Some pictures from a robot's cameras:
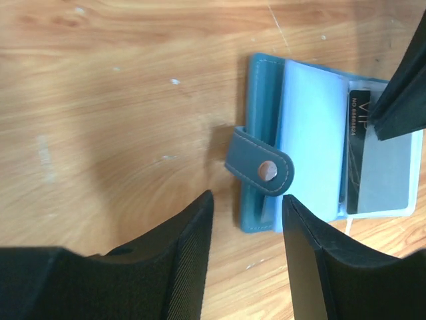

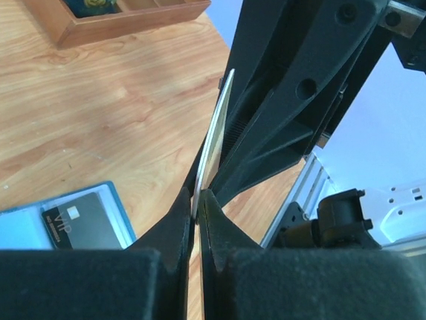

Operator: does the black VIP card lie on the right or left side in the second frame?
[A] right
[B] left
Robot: [B]
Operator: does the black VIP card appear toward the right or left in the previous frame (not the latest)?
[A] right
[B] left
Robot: [A]
